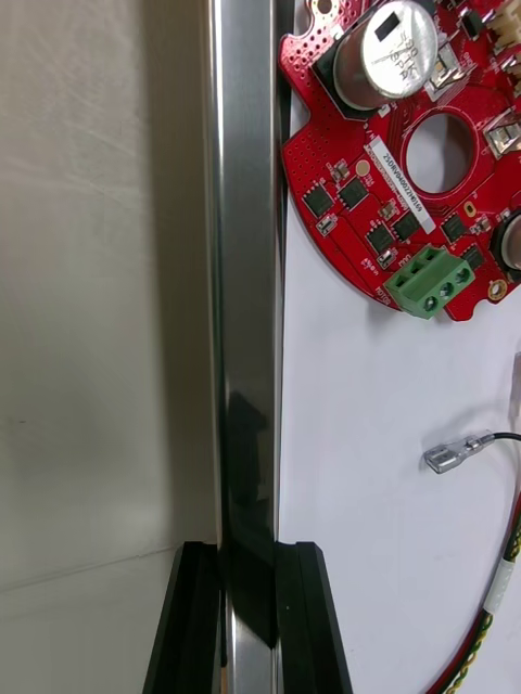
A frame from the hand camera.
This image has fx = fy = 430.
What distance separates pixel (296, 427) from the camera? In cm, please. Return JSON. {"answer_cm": 12.7}
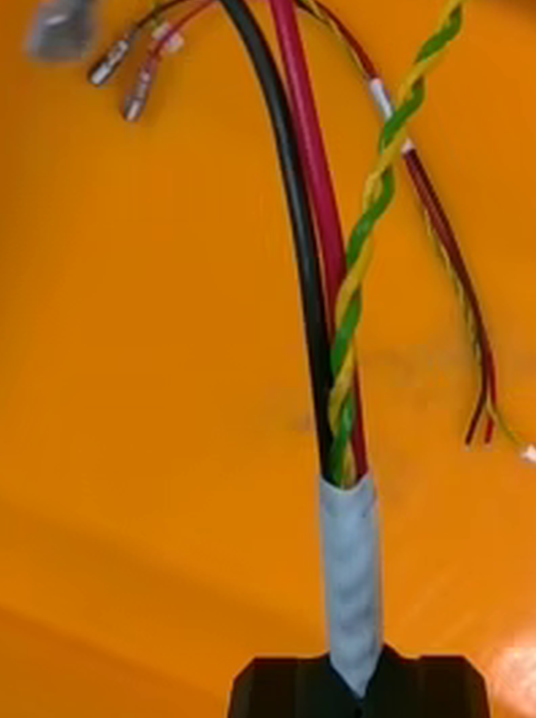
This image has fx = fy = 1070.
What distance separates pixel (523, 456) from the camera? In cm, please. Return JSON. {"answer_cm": 34.7}
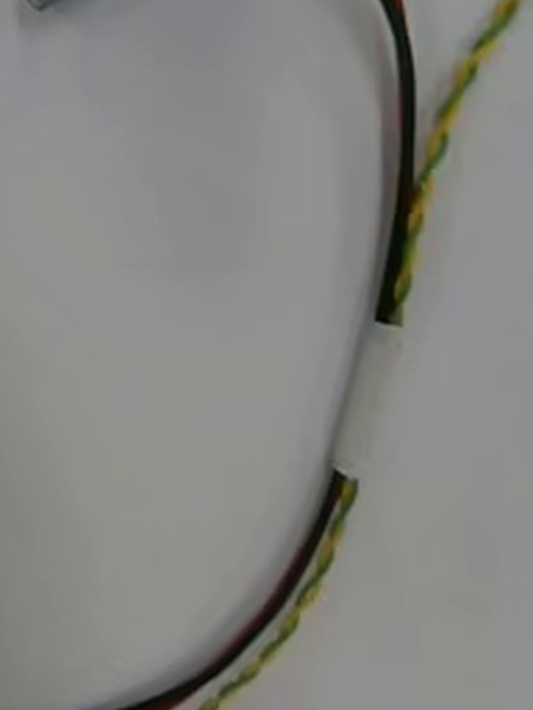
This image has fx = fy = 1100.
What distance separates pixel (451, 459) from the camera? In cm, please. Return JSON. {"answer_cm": 16.4}
